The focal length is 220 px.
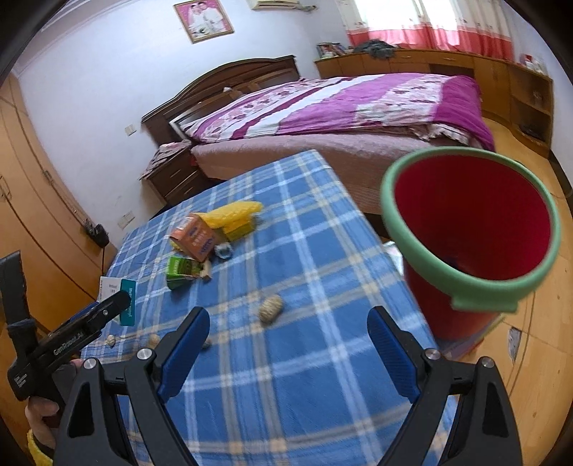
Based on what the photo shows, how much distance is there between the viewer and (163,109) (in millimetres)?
1493

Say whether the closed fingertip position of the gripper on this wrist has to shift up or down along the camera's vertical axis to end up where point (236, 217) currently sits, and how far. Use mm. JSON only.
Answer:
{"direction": "up", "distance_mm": 81}

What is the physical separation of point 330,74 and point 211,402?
370.0 centimetres

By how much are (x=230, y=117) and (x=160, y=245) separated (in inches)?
64.12

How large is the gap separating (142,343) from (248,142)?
3.667 ft

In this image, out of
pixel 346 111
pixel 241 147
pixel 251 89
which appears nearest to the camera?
pixel 346 111

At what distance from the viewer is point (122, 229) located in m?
1.640

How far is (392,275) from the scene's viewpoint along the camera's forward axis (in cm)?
19.2

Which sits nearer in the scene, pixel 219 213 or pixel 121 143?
pixel 219 213

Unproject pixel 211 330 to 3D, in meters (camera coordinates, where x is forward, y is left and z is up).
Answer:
(0.220, 0.083, -0.089)

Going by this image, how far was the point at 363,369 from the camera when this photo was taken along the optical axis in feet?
0.478

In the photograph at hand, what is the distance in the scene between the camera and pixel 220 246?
29.3 centimetres

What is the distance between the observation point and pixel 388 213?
0.213m

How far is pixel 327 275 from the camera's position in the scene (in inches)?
8.65

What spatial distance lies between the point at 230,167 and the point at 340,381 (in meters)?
1.409

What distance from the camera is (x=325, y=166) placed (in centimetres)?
37.9

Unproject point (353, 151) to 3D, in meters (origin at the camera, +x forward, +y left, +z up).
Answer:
(0.667, -0.222, 0.330)

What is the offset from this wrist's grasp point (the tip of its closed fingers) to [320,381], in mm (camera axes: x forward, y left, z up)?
(22, -25, -69)

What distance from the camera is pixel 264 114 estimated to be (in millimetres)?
1339

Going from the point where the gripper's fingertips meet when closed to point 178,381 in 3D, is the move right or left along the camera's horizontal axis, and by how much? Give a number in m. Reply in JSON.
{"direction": "left", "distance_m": 0.045}

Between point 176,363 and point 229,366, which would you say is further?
point 229,366

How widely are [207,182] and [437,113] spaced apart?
176.4cm

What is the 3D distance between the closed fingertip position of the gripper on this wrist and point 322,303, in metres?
0.079

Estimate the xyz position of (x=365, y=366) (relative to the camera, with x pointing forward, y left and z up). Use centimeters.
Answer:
(14.7, -6.1, -9.2)

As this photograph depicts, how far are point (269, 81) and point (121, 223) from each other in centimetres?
225.6

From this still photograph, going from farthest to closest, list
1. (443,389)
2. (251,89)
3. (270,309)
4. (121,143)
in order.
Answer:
(251,89) → (121,143) → (270,309) → (443,389)

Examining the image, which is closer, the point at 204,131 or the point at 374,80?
the point at 374,80
